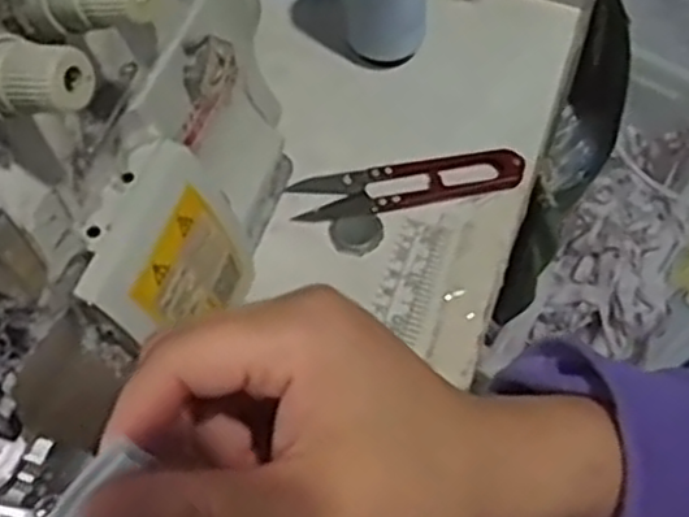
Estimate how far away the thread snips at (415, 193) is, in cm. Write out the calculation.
Edges: (287, 193), (519, 155)
True size ≈ 11.9 cm
Size in pixels = √((519 - 287)² + (193 - 155)²) = 235 px
Focal length ≈ 900 px
Distance = focal length · true size / size in pixels = 900 · 11.9 / 235 = 45.6 cm
